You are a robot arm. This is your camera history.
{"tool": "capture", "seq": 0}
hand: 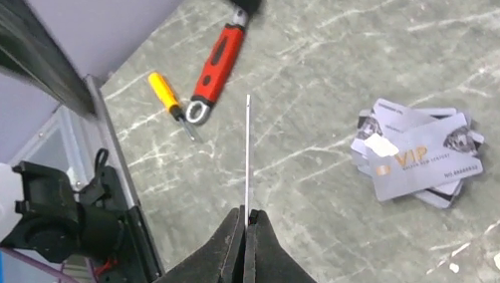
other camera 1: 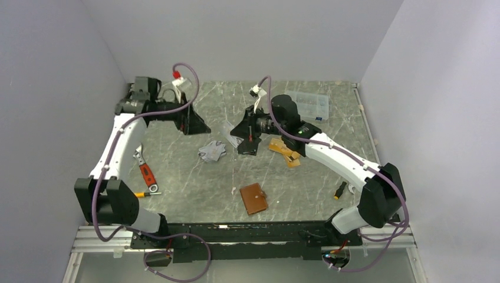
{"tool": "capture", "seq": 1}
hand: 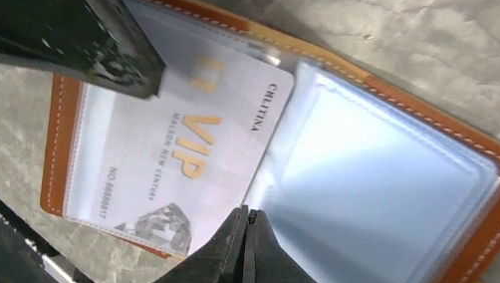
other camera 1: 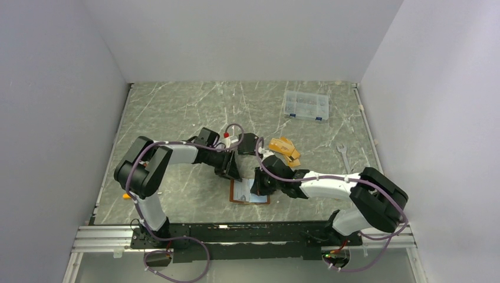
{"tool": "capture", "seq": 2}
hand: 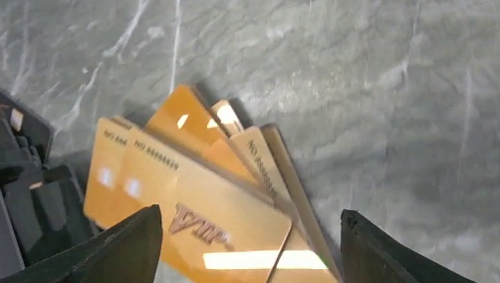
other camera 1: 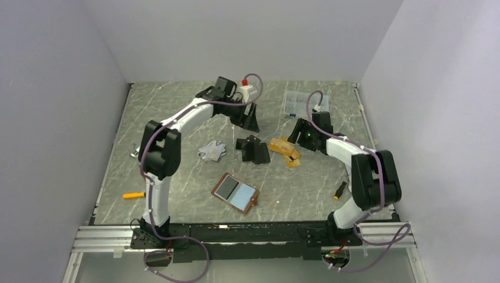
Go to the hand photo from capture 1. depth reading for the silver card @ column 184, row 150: 156 mm
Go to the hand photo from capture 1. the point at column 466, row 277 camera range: 127 mm
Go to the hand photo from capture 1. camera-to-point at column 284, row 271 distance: 88 mm
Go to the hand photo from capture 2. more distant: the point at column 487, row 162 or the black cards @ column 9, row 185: the black cards @ column 9, row 185
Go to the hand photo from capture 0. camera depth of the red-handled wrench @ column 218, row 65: 537 mm
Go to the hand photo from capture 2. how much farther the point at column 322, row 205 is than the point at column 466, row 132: 29 mm
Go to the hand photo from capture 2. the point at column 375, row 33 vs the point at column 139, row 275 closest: the point at column 139, row 275
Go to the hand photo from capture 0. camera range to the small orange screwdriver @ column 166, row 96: 572 mm
